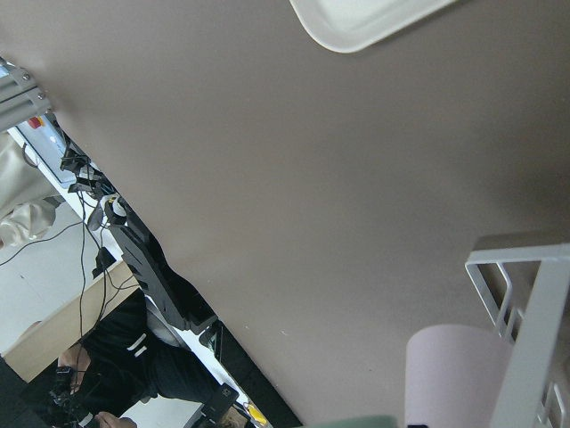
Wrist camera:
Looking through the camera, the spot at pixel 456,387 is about 237 millimeters away.
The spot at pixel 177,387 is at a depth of 1591 millimeters.
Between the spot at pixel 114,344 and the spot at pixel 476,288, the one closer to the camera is the spot at pixel 476,288.
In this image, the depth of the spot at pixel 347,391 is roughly 625 millimeters.
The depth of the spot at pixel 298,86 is 334 millimeters.
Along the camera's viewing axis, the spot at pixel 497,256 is 305 millimeters out.
